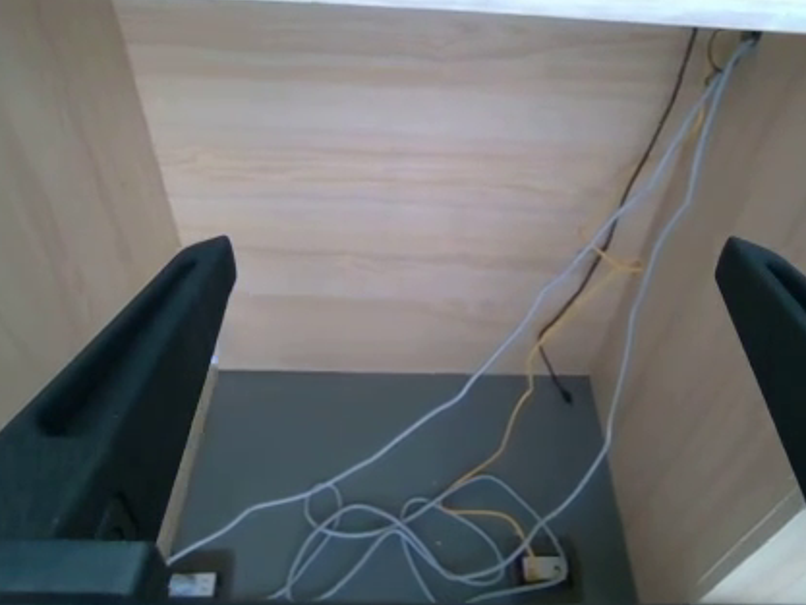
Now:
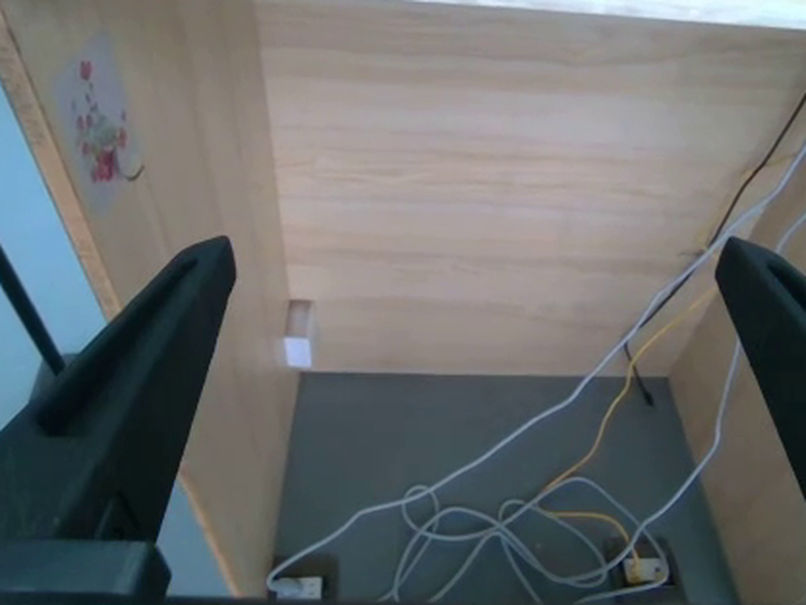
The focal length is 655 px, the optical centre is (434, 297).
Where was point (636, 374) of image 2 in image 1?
[551, 372]
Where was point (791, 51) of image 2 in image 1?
[653, 44]
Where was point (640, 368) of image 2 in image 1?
[555, 366]
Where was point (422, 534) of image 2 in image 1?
[321, 531]
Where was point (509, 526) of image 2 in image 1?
[409, 524]
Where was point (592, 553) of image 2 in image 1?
[491, 551]
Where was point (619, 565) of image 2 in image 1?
[516, 563]
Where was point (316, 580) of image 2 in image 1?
[210, 576]
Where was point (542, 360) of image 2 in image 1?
[458, 359]
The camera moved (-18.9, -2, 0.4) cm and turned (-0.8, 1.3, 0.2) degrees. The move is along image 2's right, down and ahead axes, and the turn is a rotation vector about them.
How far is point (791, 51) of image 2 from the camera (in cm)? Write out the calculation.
In image 1: (653, 44)
Lens distortion: small
Without the rotation = (653, 44) rotated by (0.8, -1.3, -0.2) degrees = (637, 35)
Disparity in x = 637 − 791 = -154 px
Pixels from centre = 637 − 434 = 203 px
Depth = (focal length × move right − pixels from centre × move ahead) / disparity = (655 × (-18.9) − 203 × 0.4) / (-154) = (-12379.5 − 81.2) / (-154) = -12460.7 / (-154) = 80.9 cm
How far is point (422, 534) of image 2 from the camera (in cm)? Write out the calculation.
In image 1: (321, 531)
Lens distortion: small
Without the rotation = (321, 531) rotated by (0.8, -1.3, -0.2) degrees = (307, 522)
Disparity in x = 307 − 422 = -115 px
Pixels from centre = 307 − 434 = -127 px
Depth = (focal length × move right − pixels from centre × move ahead) / disparity = (655 × (-18.9) − (-127) × 0.4) / (-115) = (-12379.5 − (-50.8)) / (-115) = -12328.7 / (-115) = 107.2 cm
